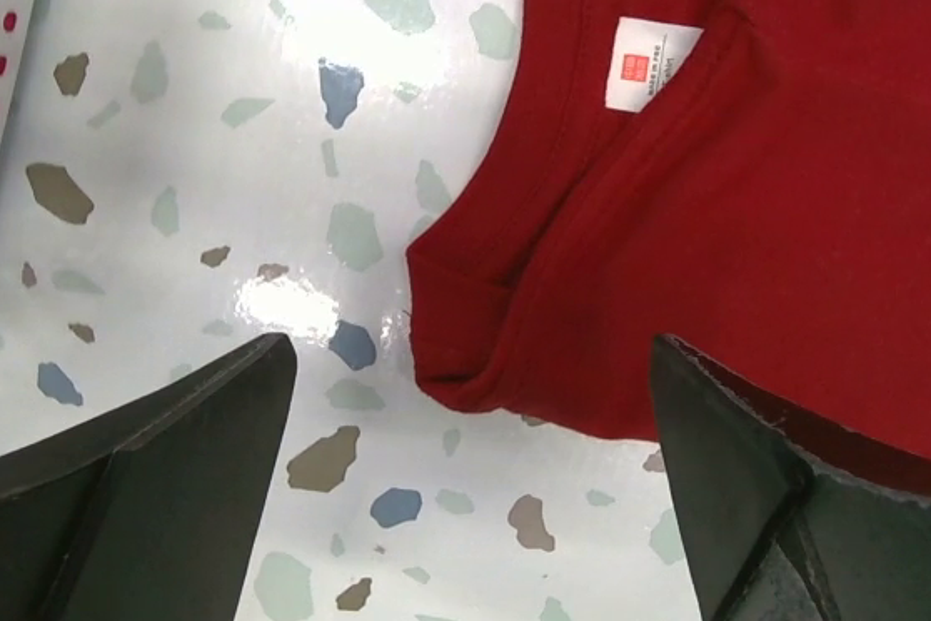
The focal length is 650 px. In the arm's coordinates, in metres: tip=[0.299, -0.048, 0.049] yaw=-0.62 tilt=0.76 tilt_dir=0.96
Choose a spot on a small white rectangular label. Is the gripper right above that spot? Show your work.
Small white rectangular label: pixel (651, 52)
Spot straight below the gripper: (474, 320)
Error right in the picture ≈ 0.048 m
Error up in the picture ≈ 0.074 m
Picture right, in the arm's axes = (cos(yaw), sin(yaw)) = (cos(-0.62), sin(-0.62)) = (0.814, -0.581)
Picture up, in the arm's axes = (-sin(yaw), cos(yaw)) = (0.581, 0.814)
Move = error right × picture right + error up × picture up = 0.048 × (0.814, -0.581) + 0.074 × (0.581, 0.814) = (0.082, 0.032) m
Target = tip + move = (0.299, -0.048) + (0.082, 0.032) = (0.381, -0.016) m
Distance to move = √(0.082² + 0.032²) = 0.088 m
Lined up (within 0.02 m)? 0.088 ≥ 0.02, so no
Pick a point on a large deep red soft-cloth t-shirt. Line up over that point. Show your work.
Large deep red soft-cloth t-shirt: pixel (806, 212)
Spot straight below the gripper: (474, 320)
Error right in the picture ≈ 0.093 m
Error up in the picture ≈ 0.030 m
Picture right, in the arm's axes = (cos(yaw), sin(yaw)) = (cos(-0.62), sin(-0.62)) = (0.814, -0.581)
Picture up, in the arm's axes = (-sin(yaw), cos(yaw)) = (0.581, 0.814)
Move = error right × picture right + error up × picture up = 0.093 × (0.814, -0.581) + 0.030 × (0.581, 0.814) = (0.093, -0.030) m
Target = tip + move = (0.299, -0.048) + (0.093, -0.030) = (0.392, -0.078) m
Distance to move = √(0.093² + (-0.030)²) = 0.098 m
Lined up before moving (within 0.02 m)? 0.098 ≥ 0.02, so no
